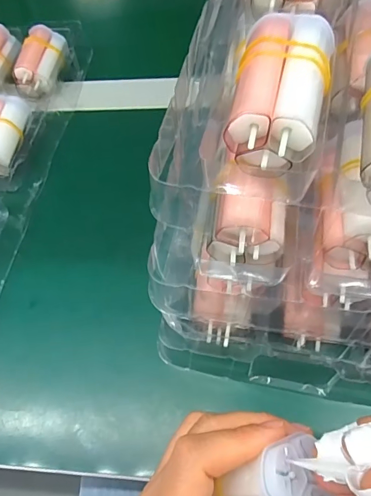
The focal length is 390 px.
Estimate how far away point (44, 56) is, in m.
0.35
